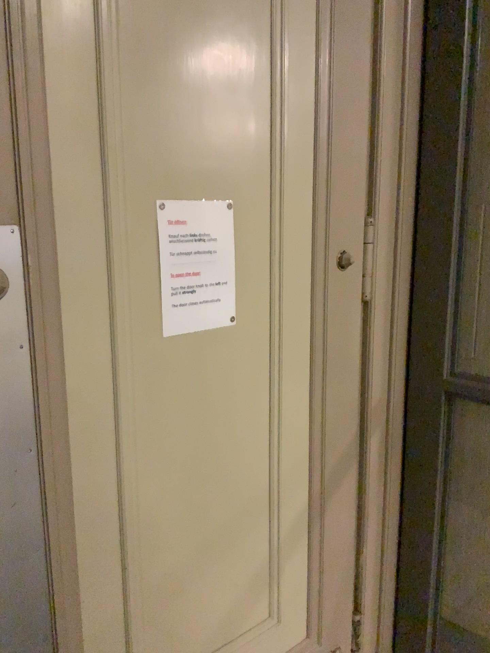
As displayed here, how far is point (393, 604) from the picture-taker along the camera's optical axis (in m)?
1.88

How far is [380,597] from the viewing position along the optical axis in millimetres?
1893

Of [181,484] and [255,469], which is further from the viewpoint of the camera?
[255,469]

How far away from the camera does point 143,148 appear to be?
111 cm

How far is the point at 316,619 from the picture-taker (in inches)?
66.6

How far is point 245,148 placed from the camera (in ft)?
4.19

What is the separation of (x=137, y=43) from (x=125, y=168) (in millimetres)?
243

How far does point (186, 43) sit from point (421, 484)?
4.90ft

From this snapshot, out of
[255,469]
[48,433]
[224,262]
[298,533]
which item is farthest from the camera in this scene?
[298,533]

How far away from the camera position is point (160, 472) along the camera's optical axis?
124 cm

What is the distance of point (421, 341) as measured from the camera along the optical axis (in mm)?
1720

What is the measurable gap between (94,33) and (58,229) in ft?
1.21

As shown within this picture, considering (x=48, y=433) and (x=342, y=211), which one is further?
(x=342, y=211)

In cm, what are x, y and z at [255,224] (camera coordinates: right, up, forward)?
(3, 23, 132)

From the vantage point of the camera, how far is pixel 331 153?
1448mm

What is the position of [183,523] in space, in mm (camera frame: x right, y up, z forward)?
(-145, -490, 1303)

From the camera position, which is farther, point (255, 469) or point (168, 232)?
point (255, 469)

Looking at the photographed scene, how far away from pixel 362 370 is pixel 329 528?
50cm

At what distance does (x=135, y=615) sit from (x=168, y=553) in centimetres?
14

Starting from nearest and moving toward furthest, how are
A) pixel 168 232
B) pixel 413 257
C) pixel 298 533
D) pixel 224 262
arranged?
pixel 168 232 → pixel 224 262 → pixel 298 533 → pixel 413 257

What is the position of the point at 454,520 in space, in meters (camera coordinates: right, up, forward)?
(0.74, -0.71, 1.92)

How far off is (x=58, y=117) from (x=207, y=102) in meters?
0.35

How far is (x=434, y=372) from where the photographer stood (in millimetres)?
1691
